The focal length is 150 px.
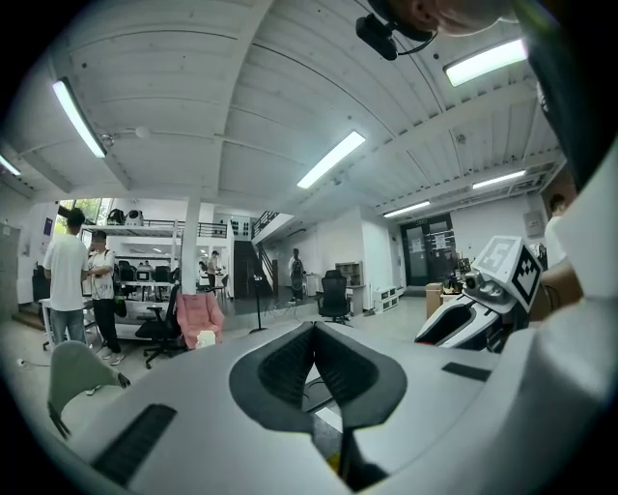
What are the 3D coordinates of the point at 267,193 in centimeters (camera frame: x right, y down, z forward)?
(-100.3, -124.6, 308.9)

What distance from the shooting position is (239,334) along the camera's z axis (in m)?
2.397

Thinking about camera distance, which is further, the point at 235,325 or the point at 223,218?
the point at 223,218

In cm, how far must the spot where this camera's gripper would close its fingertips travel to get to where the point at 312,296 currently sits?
466.9

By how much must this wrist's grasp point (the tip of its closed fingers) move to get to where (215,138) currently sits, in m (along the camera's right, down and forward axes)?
(-1.118, -1.322, 1.147)

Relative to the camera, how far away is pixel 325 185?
2.845 m

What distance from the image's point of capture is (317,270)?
491.6 cm

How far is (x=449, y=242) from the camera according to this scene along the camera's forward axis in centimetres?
377.1

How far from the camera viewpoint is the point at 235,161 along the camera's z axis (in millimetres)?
1970

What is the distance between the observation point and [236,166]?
2082 mm

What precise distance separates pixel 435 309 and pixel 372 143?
2402 millimetres

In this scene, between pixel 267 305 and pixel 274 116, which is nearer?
pixel 274 116

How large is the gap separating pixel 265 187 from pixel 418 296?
18.098ft

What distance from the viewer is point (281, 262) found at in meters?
6.345

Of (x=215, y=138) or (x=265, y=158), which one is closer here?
(x=215, y=138)

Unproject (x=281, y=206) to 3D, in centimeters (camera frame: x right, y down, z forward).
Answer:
(-76.0, -104.6, 344.0)

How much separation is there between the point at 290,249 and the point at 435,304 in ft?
17.044

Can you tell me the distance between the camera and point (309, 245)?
5274 millimetres

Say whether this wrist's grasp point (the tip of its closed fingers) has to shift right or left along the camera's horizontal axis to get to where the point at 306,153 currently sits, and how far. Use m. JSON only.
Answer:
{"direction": "left", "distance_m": 0.100}

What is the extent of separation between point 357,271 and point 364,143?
2908mm

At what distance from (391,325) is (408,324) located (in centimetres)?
35.0

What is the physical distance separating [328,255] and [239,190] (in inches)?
120.07

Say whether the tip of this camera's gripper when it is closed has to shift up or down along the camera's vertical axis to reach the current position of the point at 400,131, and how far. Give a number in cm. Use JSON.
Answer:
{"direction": "up", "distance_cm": 163.8}

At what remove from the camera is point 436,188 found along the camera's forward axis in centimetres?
267.7

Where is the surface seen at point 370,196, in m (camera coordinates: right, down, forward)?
(1.444, -1.319, 3.413)

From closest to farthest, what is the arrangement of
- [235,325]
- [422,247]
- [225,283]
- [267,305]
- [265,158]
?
[265,158] < [235,325] < [267,305] < [225,283] < [422,247]

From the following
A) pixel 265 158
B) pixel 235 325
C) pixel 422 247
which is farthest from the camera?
pixel 422 247
